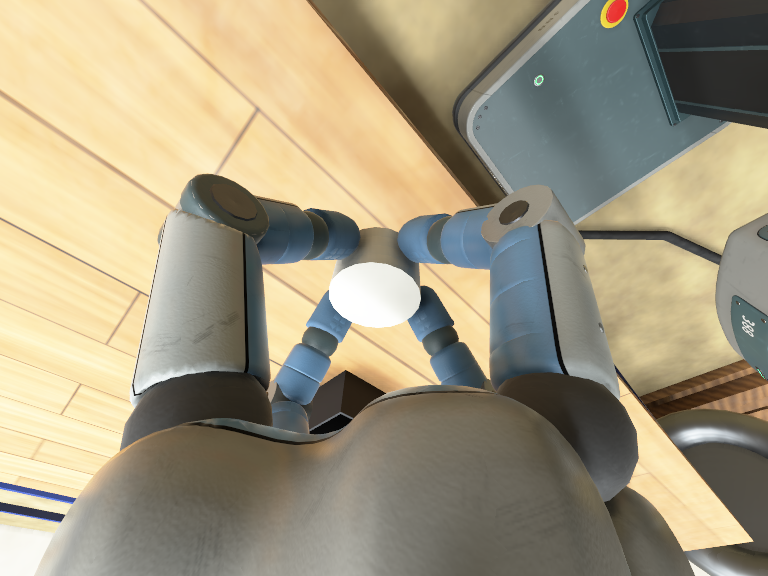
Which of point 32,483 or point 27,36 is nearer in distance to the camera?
point 27,36

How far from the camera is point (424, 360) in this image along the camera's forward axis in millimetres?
384

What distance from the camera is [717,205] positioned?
1.062 meters

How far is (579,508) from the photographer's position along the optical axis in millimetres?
28

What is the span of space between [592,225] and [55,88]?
1.365 metres

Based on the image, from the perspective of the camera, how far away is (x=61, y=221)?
26.5cm

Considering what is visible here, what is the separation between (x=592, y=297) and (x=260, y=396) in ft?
0.230

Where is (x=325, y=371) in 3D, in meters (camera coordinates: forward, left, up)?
(0.148, 0.029, -0.042)

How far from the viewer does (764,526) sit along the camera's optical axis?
3.927 feet

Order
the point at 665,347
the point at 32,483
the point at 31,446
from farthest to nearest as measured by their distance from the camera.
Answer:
the point at 665,347 > the point at 32,483 > the point at 31,446

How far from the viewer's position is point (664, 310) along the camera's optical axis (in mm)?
1376

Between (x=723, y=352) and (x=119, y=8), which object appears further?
(x=723, y=352)

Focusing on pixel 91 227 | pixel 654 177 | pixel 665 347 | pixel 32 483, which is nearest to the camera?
pixel 91 227

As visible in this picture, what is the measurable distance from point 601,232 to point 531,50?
76.5 centimetres

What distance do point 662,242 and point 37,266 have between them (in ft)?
5.528

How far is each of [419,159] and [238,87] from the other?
13.7cm

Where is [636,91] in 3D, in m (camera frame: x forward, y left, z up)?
(0.644, -0.552, 0.430)

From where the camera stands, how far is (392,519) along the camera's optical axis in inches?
1.03

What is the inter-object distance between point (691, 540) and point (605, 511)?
150.7 cm

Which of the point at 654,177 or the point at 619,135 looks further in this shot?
the point at 654,177

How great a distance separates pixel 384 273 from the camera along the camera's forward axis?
13.0 cm

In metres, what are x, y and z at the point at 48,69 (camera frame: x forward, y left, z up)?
(0.197, 0.225, 0.146)

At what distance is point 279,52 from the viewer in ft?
0.628
